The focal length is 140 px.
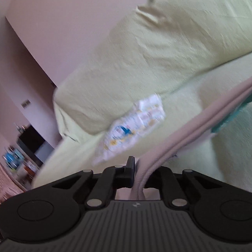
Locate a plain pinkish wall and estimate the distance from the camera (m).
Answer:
(63,34), 0.972 m

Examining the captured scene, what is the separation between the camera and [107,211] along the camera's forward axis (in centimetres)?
5.5

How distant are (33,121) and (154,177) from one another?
2308mm

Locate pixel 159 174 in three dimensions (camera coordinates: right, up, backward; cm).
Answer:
(2.2, -3.4, -9.4)

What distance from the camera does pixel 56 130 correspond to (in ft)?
7.017

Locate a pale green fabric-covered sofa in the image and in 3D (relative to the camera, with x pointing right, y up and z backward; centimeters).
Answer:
(175,64), at (21.9, 27.8, -58.3)

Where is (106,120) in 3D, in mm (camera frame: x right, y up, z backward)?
(-112, 32, -846)

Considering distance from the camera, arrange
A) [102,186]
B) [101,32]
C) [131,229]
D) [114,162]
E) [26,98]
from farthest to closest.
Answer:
[26,98], [101,32], [114,162], [102,186], [131,229]

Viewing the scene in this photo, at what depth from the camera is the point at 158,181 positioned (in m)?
0.094

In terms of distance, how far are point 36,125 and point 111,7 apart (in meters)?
1.893

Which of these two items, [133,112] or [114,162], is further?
[133,112]

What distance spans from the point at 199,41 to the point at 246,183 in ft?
1.889

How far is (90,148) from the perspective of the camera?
2.704 feet

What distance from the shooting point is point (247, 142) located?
20.3cm

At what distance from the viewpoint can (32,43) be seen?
1095mm

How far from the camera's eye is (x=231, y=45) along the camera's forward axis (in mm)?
429

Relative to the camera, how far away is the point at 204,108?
40.2cm

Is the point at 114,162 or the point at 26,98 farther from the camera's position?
the point at 26,98

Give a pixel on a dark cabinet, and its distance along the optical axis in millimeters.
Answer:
(31, 140), 1813 millimeters

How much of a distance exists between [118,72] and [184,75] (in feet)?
1.048
